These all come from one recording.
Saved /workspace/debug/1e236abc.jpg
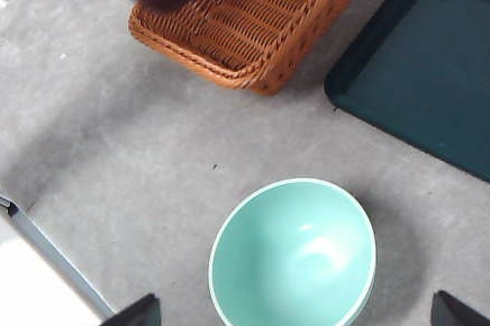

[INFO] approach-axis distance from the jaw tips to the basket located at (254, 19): 0.442 m.
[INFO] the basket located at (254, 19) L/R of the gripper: Left.
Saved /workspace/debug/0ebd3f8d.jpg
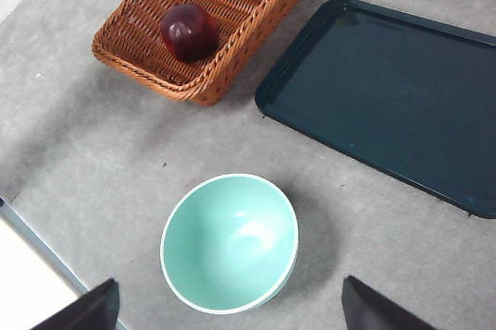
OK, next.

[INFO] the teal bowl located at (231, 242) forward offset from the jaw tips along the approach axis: 0.243 m.
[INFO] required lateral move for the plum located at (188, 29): Left.
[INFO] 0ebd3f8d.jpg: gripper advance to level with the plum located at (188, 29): 0.394 m.
